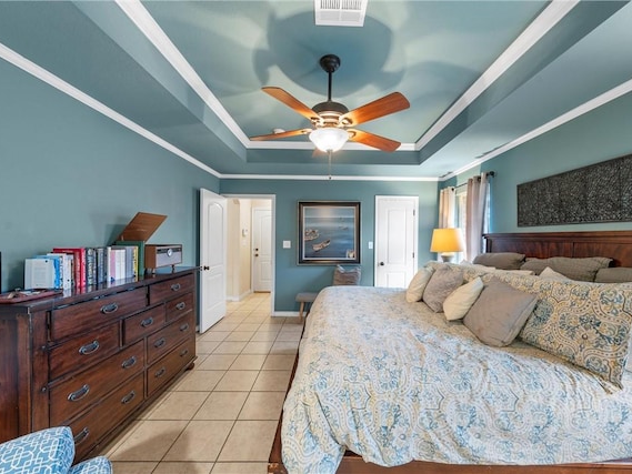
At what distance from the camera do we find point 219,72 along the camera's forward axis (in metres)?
2.21

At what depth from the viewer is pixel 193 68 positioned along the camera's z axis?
2.17 meters

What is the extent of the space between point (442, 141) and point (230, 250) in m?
4.42

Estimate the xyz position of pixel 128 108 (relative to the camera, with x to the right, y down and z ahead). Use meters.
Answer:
(-1.50, -1.04, 2.27)

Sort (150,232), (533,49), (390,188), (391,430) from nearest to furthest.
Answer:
1. (391,430)
2. (533,49)
3. (150,232)
4. (390,188)

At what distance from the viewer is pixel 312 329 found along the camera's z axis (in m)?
1.86

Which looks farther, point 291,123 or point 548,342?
point 291,123

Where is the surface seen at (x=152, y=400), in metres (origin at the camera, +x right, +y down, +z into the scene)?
(-1.27, 1.28, 2.20)

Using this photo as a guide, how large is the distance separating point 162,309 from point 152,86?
169 centimetres

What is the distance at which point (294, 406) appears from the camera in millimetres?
1179

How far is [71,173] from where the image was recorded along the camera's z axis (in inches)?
79.2

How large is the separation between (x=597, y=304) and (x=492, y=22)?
1693 mm

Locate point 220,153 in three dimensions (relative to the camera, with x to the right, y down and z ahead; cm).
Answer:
(-117, -103, 343)

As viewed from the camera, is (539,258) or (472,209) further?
(472,209)

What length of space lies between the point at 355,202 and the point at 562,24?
10.7 ft

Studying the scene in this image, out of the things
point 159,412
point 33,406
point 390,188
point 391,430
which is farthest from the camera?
point 390,188

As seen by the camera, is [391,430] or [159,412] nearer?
[391,430]

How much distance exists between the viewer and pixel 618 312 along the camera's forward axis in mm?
1169

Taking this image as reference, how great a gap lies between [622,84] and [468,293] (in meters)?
1.71

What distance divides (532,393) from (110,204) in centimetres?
311

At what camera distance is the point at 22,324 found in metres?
1.33

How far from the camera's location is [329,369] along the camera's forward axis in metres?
1.28

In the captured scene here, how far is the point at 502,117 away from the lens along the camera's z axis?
2163mm
